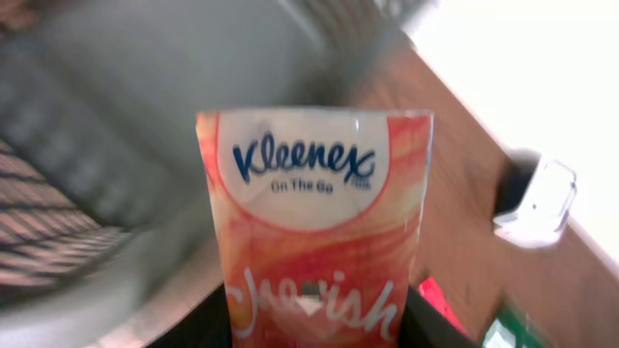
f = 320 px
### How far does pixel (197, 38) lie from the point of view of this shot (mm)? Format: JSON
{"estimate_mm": 373}

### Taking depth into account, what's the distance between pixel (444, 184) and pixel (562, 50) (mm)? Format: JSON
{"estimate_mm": 238}

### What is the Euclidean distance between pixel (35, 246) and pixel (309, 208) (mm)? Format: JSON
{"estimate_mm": 368}

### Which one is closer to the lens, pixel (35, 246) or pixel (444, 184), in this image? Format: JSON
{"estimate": "pixel (35, 246)"}

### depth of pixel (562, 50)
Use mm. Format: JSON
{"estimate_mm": 424}

